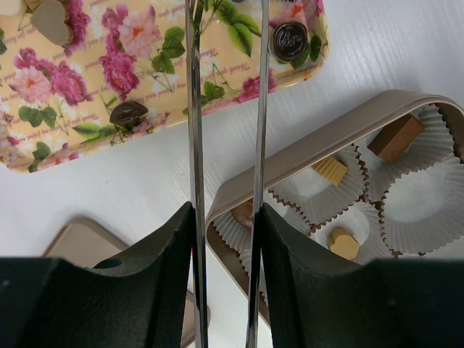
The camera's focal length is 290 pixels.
Fingertips to the dark chocolate at (126, 115): how far?
1: 135 mm 2: 229 mm 3: 80 mm
1: 135 mm
Fingertips to the paper cup at (433, 144): how far?
1: 159 mm 2: 93 mm 3: 55 mm
1: 159 mm
Fingertips to the floral tray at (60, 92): how far?
1: 191 mm 2: 100 mm
1: 191 mm
